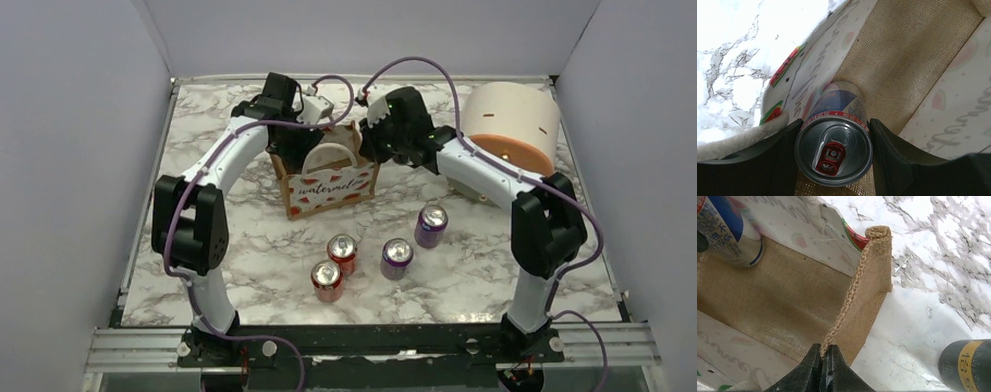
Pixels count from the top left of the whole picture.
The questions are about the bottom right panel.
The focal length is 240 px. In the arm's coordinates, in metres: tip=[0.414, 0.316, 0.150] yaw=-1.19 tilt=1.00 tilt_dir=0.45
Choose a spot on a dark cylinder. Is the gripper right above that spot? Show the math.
Dark cylinder: at (987, 379)
Where the gripper would land: (839, 347)
Gap right in the picture ≈ 0.105 m
Gap up in the picture ≈ -0.021 m
Picture right, in the arm's axes = (cos(yaw), sin(yaw)) = (cos(-1.19), sin(-1.19)) = (0.372, -0.928)
Picture up, in the arm's axes = (-sin(yaw), cos(yaw)) = (0.928, 0.372)
Move = gap right · picture right + gap up · picture up = 0.105 · (0.372, -0.928) + (-0.021) · (0.928, 0.372) = (0.020, -0.105) m
Goal = tip + move = (0.414, 0.316) + (0.020, -0.105) = (0.434, 0.211) m
Distance to move = √(0.020² + (-0.105)²) = 0.107 m
Lined up (within 0.02 m)? 0.107 ≥ 0.02, so no
